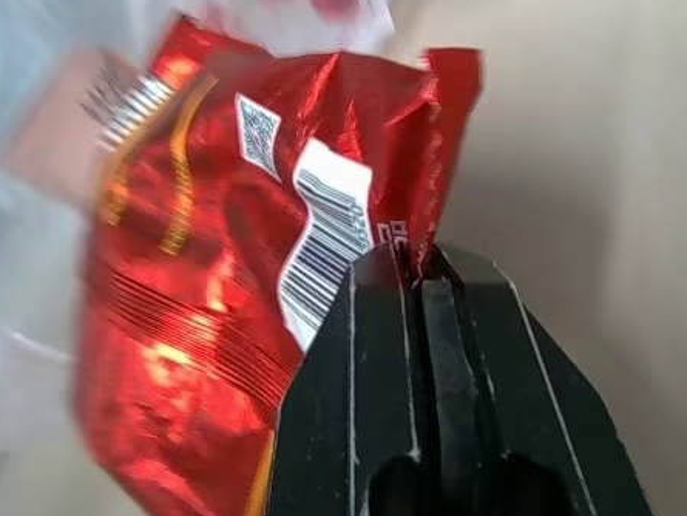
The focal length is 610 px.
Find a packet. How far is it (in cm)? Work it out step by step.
Location: (278, 167)
Edges: (136, 499), (337, 52)
Apparent size = sqrt((337 - 136)**2 + (499 - 52)**2) = 490 px
Actual size ~ 10.2 cm
Distance = focal length * actual size / apparent size = 610 * 10.2 / 490 = 12.7 cm
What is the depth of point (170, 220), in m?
0.14
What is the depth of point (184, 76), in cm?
17.7
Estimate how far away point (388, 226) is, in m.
0.10
